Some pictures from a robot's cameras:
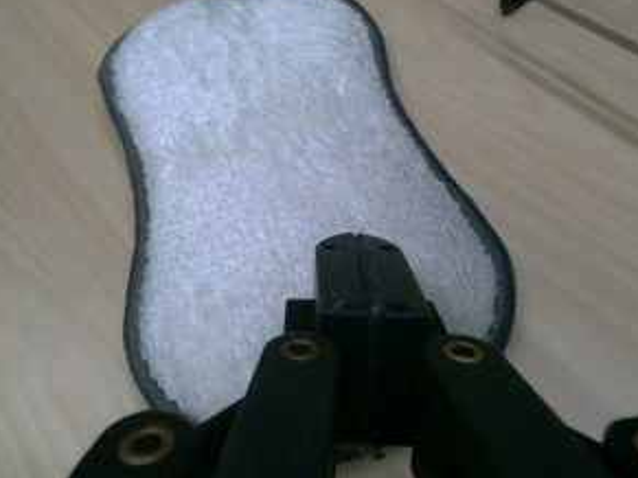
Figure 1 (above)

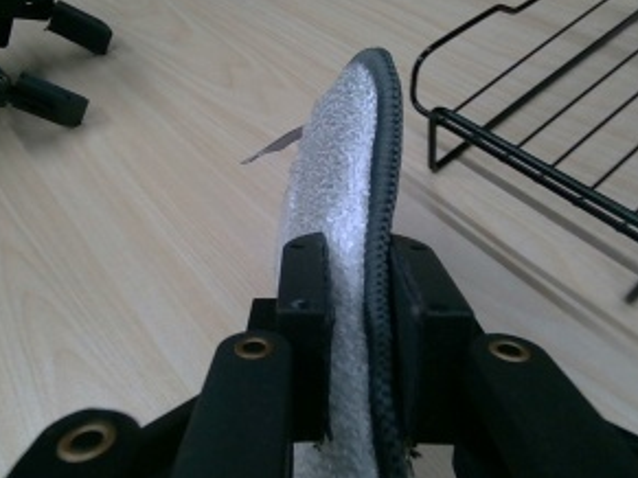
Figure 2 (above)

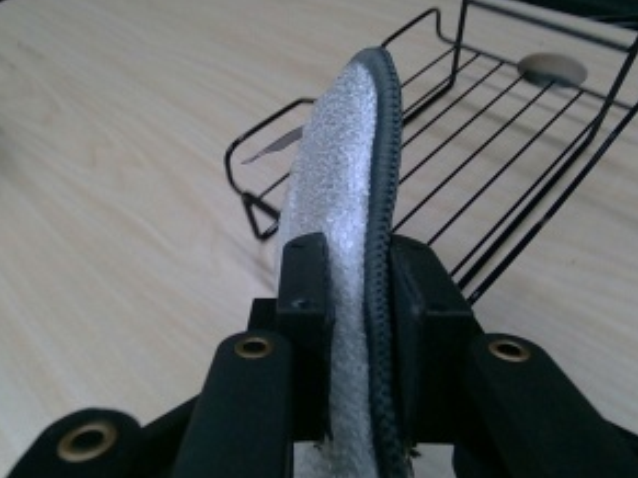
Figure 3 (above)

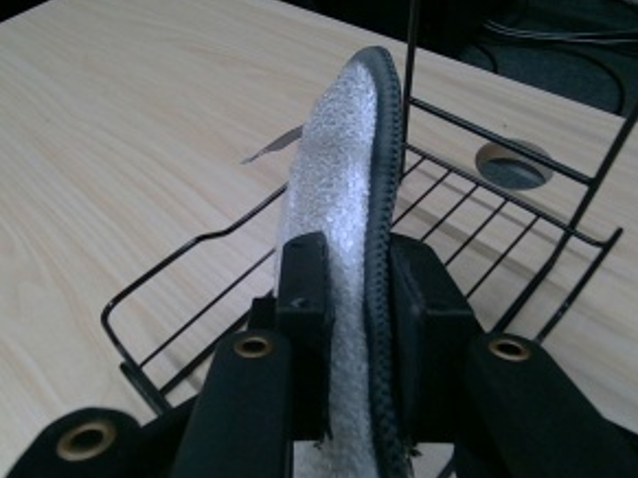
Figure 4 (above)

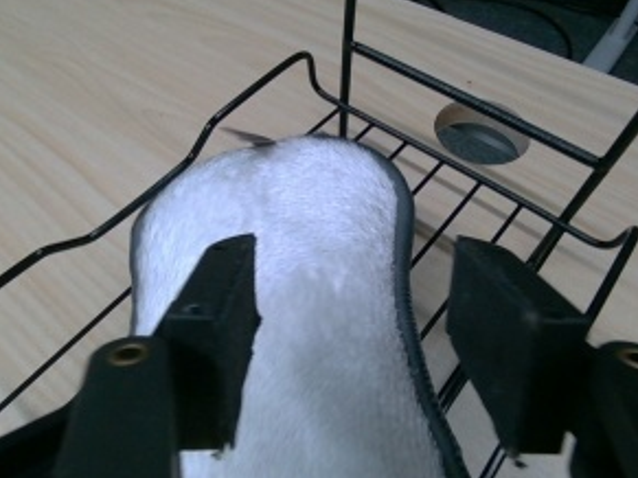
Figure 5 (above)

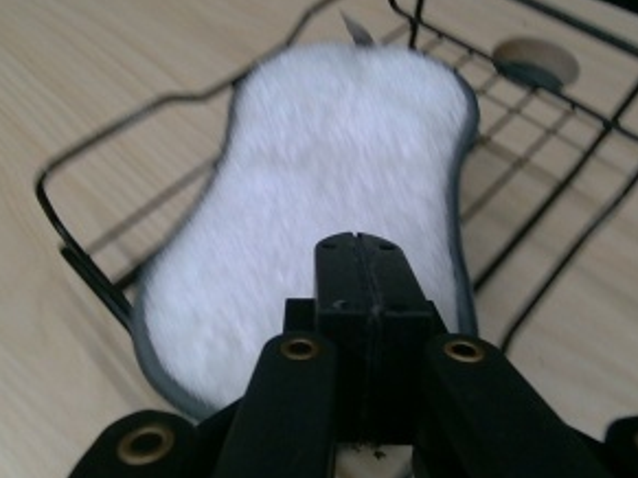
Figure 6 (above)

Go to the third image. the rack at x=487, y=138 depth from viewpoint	316 mm
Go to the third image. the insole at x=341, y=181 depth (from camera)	112 mm
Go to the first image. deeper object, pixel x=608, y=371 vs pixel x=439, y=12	pixel x=439, y=12
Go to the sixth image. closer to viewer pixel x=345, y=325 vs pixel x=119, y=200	pixel x=345, y=325
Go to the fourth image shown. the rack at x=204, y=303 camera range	269 mm
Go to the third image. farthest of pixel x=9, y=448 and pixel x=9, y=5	pixel x=9, y=5
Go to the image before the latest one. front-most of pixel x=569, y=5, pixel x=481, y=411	pixel x=481, y=411
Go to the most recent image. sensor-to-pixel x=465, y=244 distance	208 mm
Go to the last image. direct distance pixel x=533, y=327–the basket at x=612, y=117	95 mm
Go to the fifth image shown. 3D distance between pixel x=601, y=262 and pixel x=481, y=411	89 mm
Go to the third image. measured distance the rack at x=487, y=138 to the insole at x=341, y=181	236 mm
